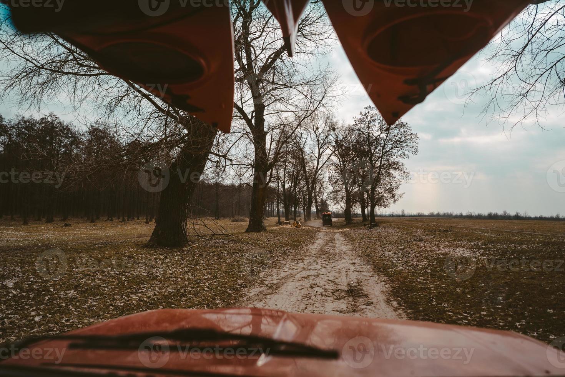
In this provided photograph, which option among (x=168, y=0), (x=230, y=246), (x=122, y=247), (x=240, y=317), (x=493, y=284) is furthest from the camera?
(x=230, y=246)

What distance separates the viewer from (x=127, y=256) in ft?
26.7

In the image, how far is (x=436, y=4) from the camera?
4.31ft

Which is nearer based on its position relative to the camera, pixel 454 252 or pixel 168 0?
pixel 168 0

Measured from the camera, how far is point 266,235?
17.5 m

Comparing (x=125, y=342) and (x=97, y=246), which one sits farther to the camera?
(x=97, y=246)

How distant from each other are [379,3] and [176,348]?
202cm

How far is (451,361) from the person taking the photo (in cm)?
105

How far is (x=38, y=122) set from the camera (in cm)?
3123

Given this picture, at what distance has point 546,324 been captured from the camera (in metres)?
4.48

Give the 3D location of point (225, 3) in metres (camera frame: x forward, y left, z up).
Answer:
(1.29, 0.29, 0.93)

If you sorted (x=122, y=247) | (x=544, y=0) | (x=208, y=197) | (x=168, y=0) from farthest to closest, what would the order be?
(x=208, y=197) → (x=122, y=247) → (x=544, y=0) → (x=168, y=0)

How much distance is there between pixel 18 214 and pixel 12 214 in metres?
2.71

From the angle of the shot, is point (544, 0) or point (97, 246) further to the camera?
point (97, 246)

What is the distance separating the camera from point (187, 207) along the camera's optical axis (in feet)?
35.5

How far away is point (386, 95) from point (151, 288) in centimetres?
666

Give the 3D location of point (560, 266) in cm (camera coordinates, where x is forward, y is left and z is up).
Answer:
(708, -764, -214)

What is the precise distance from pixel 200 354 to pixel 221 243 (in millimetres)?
11689

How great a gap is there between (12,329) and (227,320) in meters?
4.99

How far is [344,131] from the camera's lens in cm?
3300

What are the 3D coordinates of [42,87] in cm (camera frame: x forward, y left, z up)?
(877, 820, 343)

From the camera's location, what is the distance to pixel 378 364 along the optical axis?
1.08m

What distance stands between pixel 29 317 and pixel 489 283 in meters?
10.0
